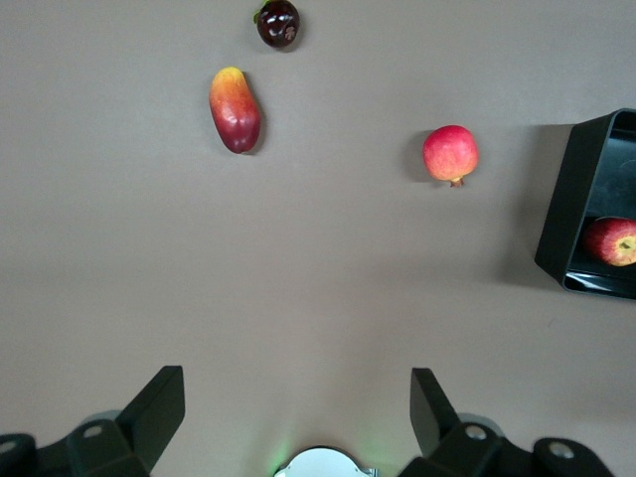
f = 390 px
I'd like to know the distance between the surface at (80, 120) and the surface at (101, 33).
~5.5 in
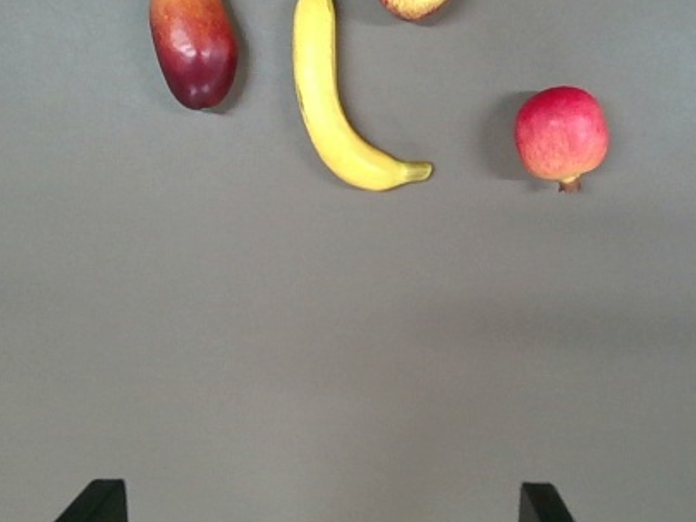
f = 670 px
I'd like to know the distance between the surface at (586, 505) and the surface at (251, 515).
~13.7 in
